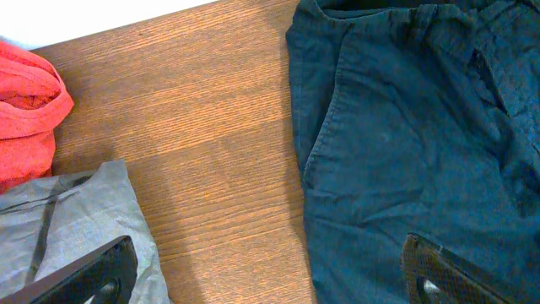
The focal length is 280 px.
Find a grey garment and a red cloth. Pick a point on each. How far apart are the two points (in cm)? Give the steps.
Grey garment: pixel (66, 212), depth ~ 22.6 cm
Red cloth: pixel (36, 102), depth ~ 26.4 cm
Offset in the image plane ~ 11.4 cm
Depth offset = 26.4 - 22.6 = 3.8 cm
Straight-line distance = sqrt(offset in the image plane**2 + depth offset**2) = sqrt(11.4**2 + 3.8**2) = 12.0 cm
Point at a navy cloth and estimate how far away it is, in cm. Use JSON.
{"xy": [415, 77], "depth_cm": 28.1}
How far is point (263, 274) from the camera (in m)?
0.265
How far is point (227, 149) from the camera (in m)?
0.280
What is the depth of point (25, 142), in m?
0.258
